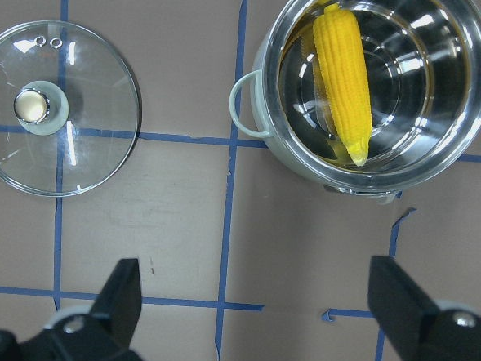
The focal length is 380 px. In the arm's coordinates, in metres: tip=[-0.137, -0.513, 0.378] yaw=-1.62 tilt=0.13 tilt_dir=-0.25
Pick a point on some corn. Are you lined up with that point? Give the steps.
Corn: at (336, 29)
Spot straight below the gripper: (234, 181)
Error right in the image ≈ 0.114 m
Error up in the image ≈ 0.177 m
Image right, in the arm's axes = (cos(yaw), sin(yaw)) = (cos(-1.62), sin(-1.62)) = (-0.049, -0.999)
Image up, in the arm's axes = (-sin(yaw), cos(yaw)) = (0.999, -0.049)
Move = error right × image right + error up × image up = 0.114 × (-0.049, -0.999) + 0.177 × (0.999, -0.049) = (0.171, -0.123) m
Goal = tip + move = (-0.137, -0.513) + (0.171, -0.123) = (0.034, -0.636) m
Length of the move = √(0.171² + (-0.123)²) = 0.211 m
Lined up (within 0.02 m)? 0.211 ≥ 0.02, so no
